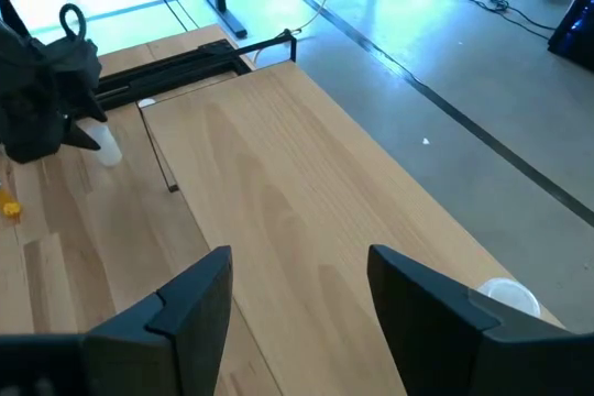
(1) Determine the lateral and vertical displacement of the end effector required to align it with the white cap seen at 503,289 in the end effector's frame. (Unit: centimeters)
Solution: 12.0 centimeters to the right and 6.4 centimeters down.
